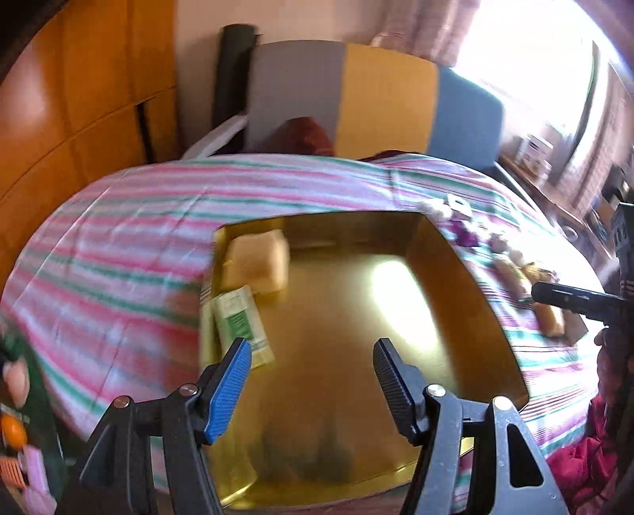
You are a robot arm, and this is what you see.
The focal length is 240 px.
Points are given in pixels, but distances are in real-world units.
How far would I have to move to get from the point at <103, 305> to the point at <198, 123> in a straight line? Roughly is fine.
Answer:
124 cm
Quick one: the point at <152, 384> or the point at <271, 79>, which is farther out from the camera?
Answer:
the point at <271, 79>
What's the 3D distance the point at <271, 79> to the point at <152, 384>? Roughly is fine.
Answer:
103 cm
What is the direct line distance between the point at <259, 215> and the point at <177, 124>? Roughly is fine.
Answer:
124 cm
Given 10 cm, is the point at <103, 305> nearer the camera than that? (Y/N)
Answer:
N
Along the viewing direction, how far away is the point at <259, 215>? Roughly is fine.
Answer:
35 cm
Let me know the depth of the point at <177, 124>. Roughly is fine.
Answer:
103 cm
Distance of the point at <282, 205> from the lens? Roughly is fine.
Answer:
37 cm
